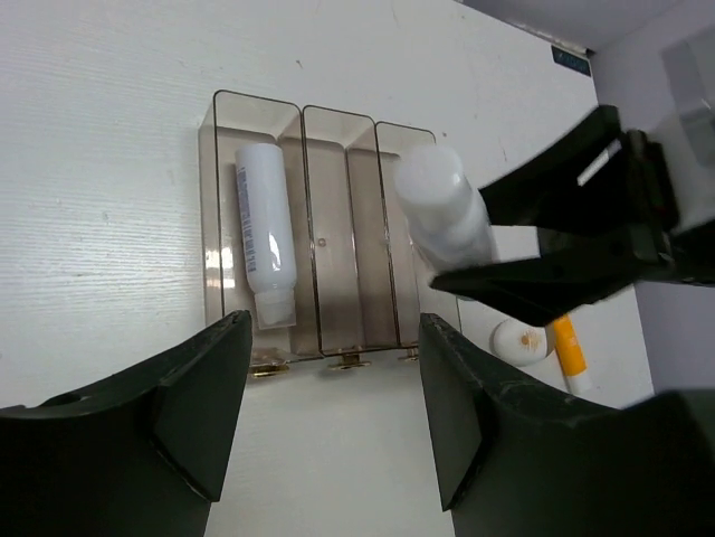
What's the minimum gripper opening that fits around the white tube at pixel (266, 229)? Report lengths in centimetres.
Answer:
4.2
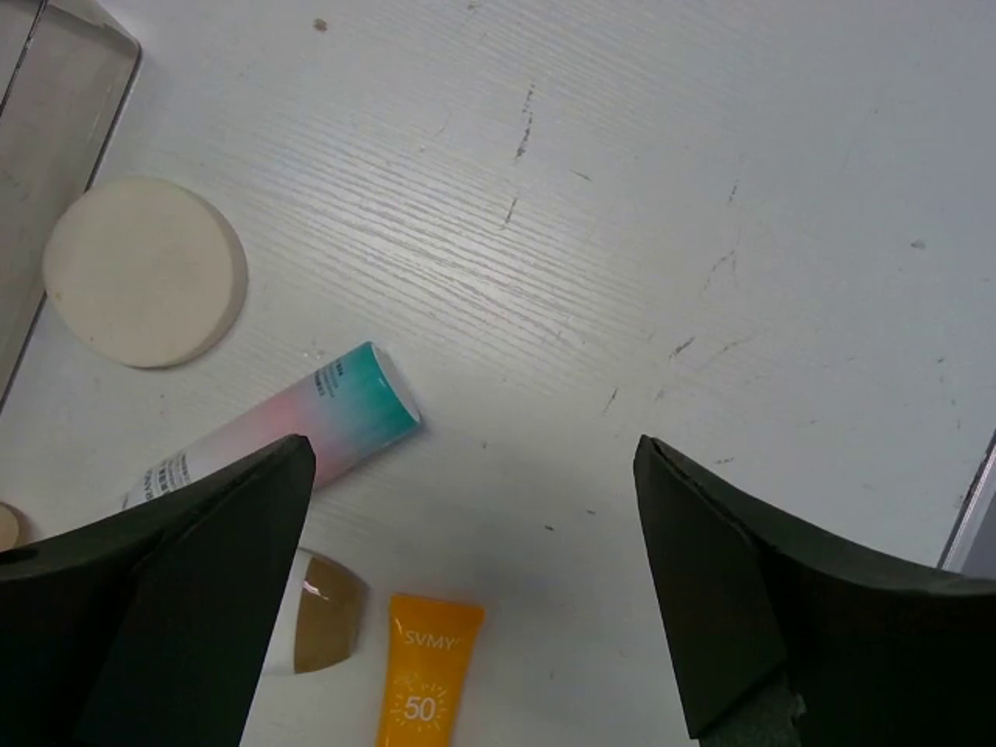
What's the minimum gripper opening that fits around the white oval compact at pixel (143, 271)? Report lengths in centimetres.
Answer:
9.0
